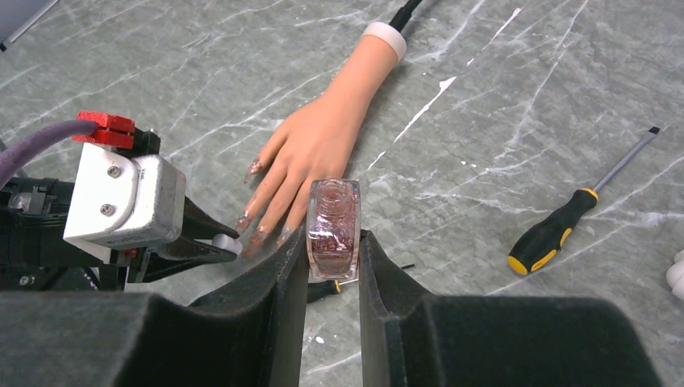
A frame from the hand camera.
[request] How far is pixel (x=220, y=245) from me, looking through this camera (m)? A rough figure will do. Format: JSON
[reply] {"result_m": 0.31}
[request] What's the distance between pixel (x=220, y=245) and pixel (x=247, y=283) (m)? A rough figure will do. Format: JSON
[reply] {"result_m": 0.24}
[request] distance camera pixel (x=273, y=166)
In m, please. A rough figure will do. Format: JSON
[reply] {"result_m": 0.36}
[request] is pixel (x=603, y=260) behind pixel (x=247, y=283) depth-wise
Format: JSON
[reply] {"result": true}
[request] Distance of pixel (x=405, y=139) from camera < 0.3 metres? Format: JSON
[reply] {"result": false}
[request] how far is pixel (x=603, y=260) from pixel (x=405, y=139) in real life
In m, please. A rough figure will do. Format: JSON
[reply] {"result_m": 0.22}
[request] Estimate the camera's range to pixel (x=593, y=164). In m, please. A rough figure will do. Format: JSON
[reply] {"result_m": 0.34}
